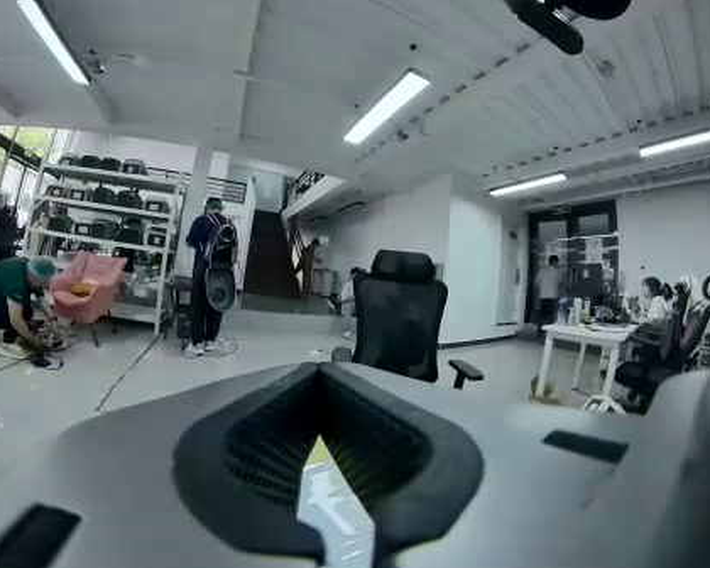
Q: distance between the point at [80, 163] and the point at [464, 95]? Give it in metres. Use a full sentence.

From the point at [80, 163] to the point at [464, 95] it is 4.45 m.

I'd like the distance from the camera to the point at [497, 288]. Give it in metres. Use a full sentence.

From the lens, the point at [497, 288] is about 4.47 m away.

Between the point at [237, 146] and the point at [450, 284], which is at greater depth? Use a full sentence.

Of the point at [237, 146] and the point at [450, 284], the more distant from the viewpoint is the point at [450, 284].

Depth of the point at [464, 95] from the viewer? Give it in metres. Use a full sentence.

From the viewpoint of this photo, the point at [464, 95] is 1.96 m away.

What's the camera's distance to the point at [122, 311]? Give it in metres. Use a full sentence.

The point at [122, 311] has a depth from the camera of 2.29 m.

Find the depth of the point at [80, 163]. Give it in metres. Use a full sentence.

From the look of it, the point at [80, 163] is 1.81 m from the camera.

